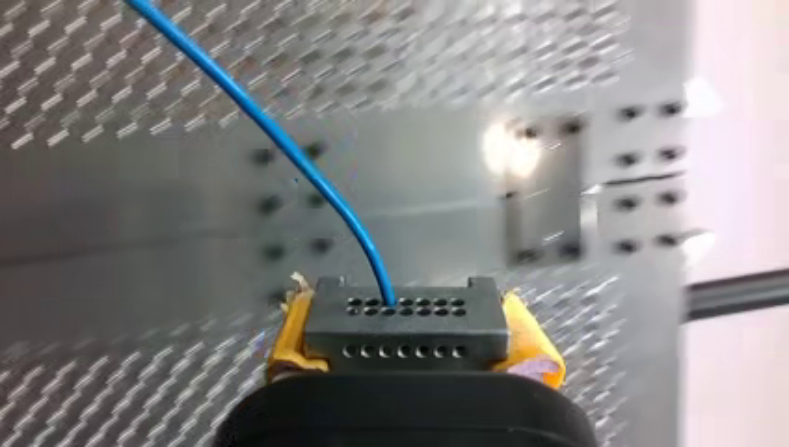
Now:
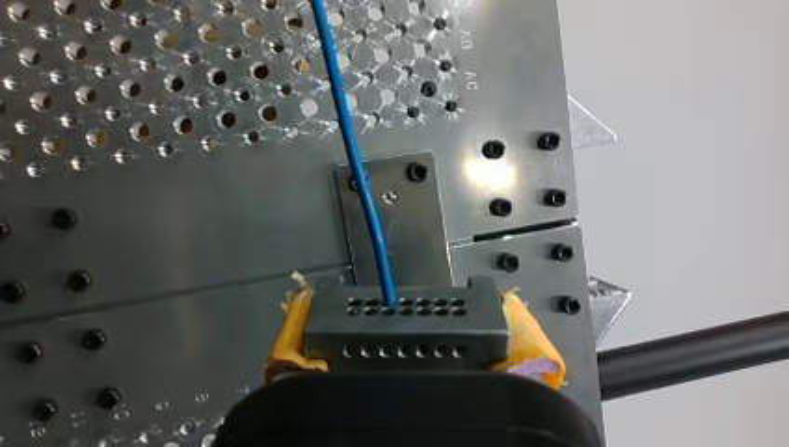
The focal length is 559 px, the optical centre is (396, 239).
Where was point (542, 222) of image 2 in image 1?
[658, 173]
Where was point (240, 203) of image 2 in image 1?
[435, 141]
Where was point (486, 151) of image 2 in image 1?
[623, 115]
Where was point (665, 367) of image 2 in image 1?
[729, 300]
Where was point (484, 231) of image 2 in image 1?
[612, 179]
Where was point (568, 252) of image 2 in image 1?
[675, 198]
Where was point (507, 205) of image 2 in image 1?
[633, 158]
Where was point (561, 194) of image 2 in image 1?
[676, 151]
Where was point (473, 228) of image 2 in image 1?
[604, 176]
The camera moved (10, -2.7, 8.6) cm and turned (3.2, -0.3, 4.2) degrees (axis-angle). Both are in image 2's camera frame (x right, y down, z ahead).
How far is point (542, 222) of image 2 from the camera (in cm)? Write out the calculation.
Same point in image 1: (658, 173)
Lens distortion: small
Without the rotation = (658, 173) rotated by (-3.2, 0.3, -4.2) degrees = (656, 185)
Shift in x = 656 - 542 = 114 px
Pixels from centre = 656 - 396 = 260 px
Depth = (focal length × move right - pixels from centre × move ahead) / shift = (559 × 10 - 260 × 8.6) / 114 = (5590 - 2236) / 114 = 3354 / 114 = 29.4 cm
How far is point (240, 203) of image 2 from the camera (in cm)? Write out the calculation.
Same point in image 1: (435, 141)
Lens distortion: small
Without the rotation = (435, 141) rotated by (-3.2, 0.3, -4.2) degrees = (432, 170)
Shift in x = 432 - 240 = 192 px
Pixels from centre = 432 - 396 = 36 px
Depth = (focal length × move right - pixels from centre × move ahead) / shift = (559 × 10 - 36 × 8.6) / 192 = (5590 - 309.6) / 192 = 5280.4 / 192 = 27.5 cm
